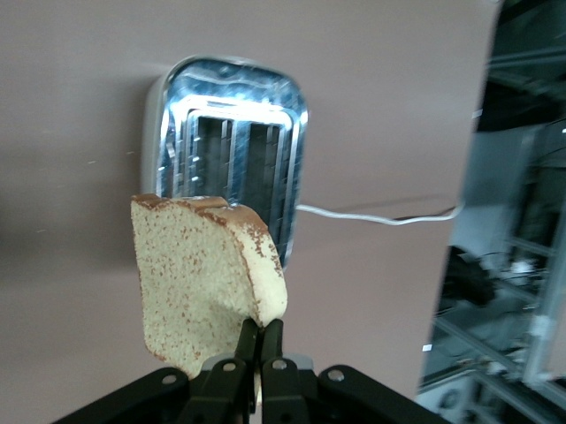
Q: What's farther from the viewpoint: the bread at column 199, row 275 or pixel column 523, row 96? Reply in plain English.
A: Of the bread at column 199, row 275 and pixel column 523, row 96, the one sitting further away is pixel column 523, row 96.
Q: What's farther from the viewpoint: pixel column 238, row 23 or pixel column 467, row 266? Reply in plain English.
A: Of pixel column 238, row 23 and pixel column 467, row 266, the one sitting further away is pixel column 467, row 266.
Q: What's farther from the viewpoint: pixel column 455, row 88 or pixel column 176, row 35? Reply in plain English.
A: Of pixel column 455, row 88 and pixel column 176, row 35, the one sitting further away is pixel column 455, row 88.
